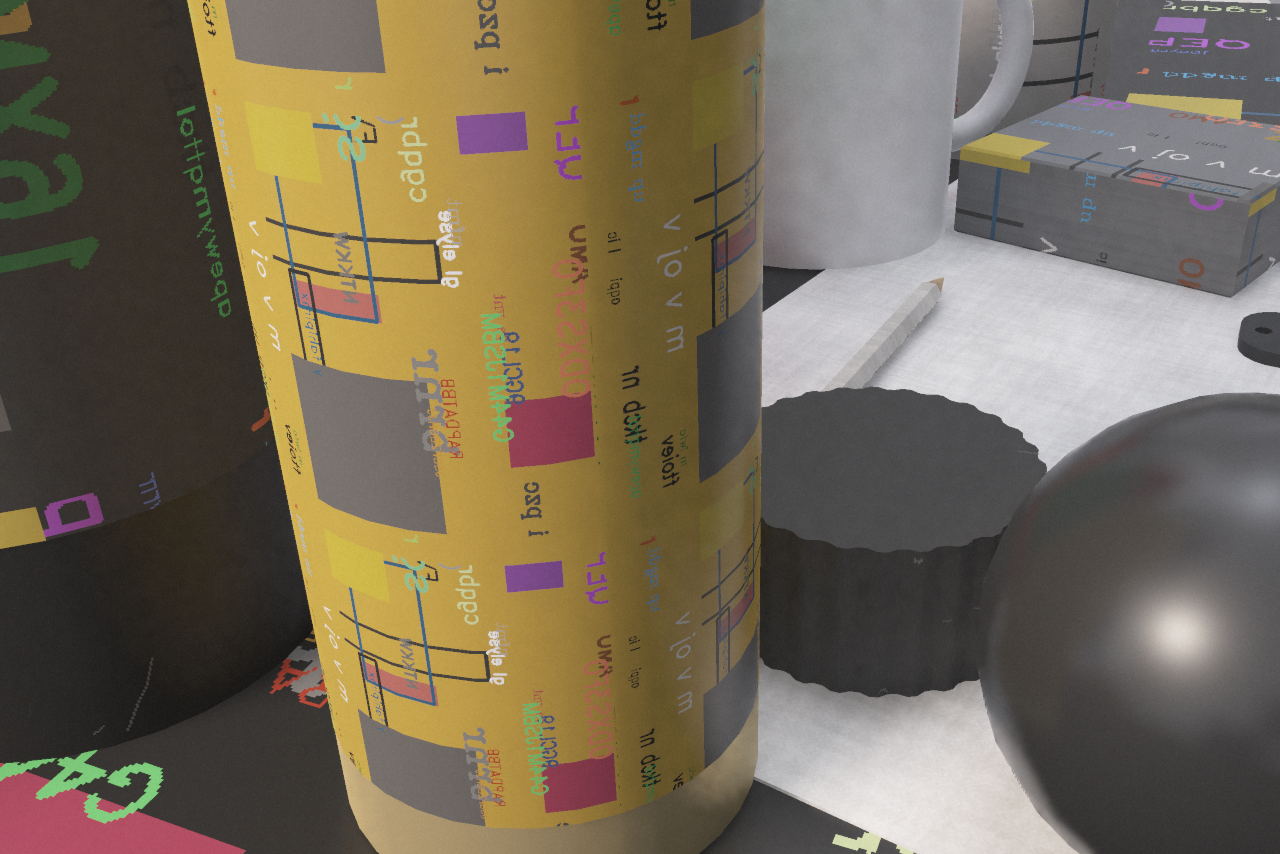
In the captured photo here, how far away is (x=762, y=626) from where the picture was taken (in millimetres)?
214

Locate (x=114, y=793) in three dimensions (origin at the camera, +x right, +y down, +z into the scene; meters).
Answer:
(-0.081, 0.057, 0.196)

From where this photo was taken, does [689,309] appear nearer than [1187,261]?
Yes

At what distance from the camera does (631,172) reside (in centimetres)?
12.8

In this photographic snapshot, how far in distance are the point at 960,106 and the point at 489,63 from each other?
0.384m

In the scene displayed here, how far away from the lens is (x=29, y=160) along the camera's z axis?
16.4cm

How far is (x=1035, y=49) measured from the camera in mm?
454

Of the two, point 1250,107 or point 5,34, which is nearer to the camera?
point 5,34

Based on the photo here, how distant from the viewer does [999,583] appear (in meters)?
0.161

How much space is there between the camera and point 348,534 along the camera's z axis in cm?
15.1

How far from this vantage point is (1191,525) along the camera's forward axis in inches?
5.51

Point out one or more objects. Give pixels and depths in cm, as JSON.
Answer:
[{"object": "box", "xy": [1131, 191], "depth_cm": 35.0}]

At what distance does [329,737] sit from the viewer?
8.07 inches

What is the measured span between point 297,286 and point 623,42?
0.044m

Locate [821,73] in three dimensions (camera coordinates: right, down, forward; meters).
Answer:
(0.049, -0.096, 0.345)

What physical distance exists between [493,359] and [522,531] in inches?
0.85

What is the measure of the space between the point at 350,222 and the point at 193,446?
3.17 inches
